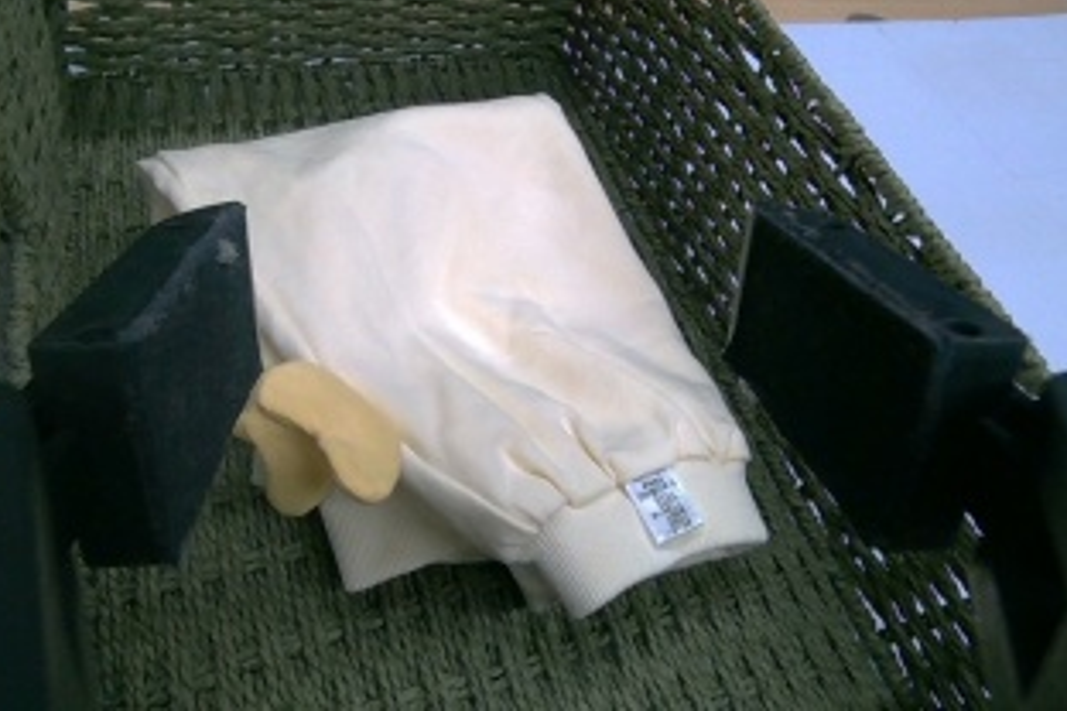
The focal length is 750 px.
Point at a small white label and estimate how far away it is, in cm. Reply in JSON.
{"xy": [672, 514], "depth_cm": 22.9}
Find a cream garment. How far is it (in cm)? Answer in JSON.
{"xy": [456, 285], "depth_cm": 26.6}
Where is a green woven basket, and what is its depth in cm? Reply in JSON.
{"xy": [169, 35], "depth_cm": 33.1}
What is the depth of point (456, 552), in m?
0.234
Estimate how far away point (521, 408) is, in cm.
23.2
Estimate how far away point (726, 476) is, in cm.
24.7
